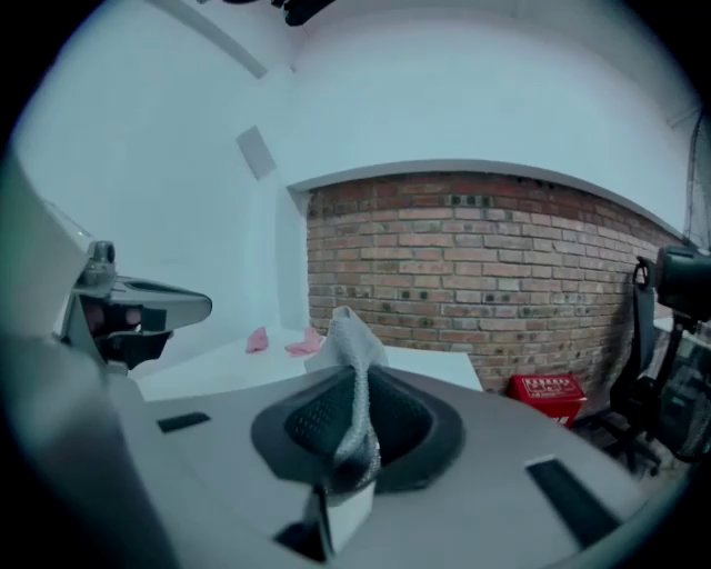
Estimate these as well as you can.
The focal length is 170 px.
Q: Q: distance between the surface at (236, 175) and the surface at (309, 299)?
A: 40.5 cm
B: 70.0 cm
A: B
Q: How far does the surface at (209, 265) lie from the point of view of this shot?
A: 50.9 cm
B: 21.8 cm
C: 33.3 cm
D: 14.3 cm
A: A
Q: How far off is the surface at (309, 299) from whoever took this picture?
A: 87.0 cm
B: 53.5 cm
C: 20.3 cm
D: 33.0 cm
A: A
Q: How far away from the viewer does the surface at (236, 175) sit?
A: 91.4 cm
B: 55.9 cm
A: B
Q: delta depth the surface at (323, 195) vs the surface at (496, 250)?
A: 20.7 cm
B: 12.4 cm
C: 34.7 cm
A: A
